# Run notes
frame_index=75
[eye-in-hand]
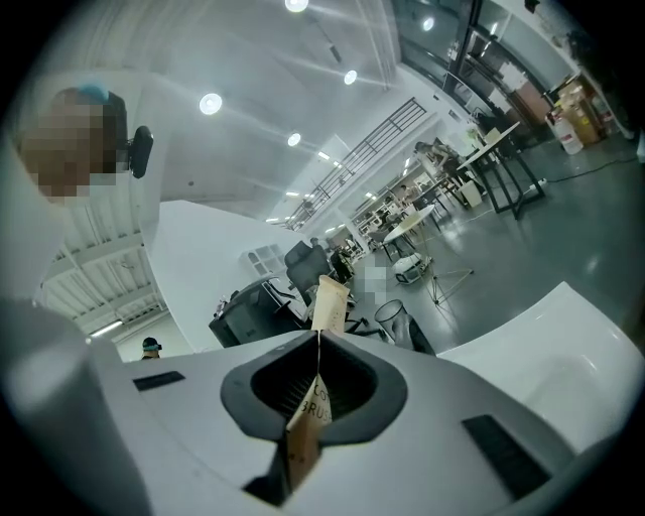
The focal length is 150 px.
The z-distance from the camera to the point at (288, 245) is 4.39m.
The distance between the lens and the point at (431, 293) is 1.26m.
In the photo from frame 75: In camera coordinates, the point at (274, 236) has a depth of 4.23m.
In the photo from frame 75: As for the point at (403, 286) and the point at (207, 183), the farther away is the point at (207, 183).
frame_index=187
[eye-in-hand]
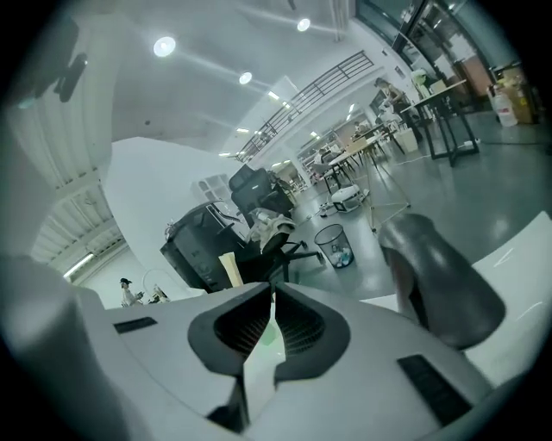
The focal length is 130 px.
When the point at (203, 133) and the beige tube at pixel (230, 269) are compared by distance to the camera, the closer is the beige tube at pixel (230, 269).
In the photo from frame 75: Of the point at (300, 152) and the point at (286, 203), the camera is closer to the point at (300, 152).
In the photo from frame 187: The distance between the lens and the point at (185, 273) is 1.47m.
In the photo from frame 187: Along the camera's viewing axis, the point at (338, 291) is 0.78m out.
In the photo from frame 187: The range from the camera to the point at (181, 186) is 2.44m.
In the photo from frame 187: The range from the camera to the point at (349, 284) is 0.77m.
